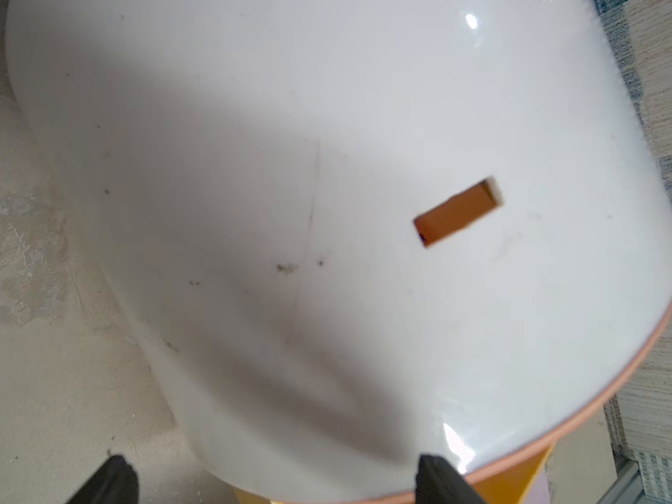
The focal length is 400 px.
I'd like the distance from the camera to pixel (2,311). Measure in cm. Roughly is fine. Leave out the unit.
22
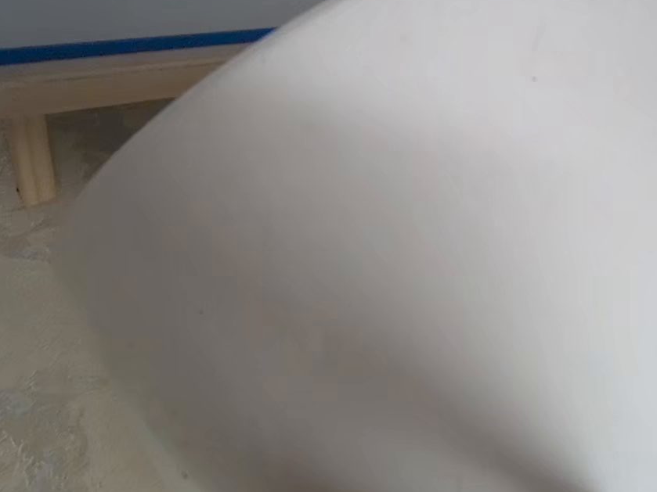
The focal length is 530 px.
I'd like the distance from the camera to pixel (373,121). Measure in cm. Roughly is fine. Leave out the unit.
10
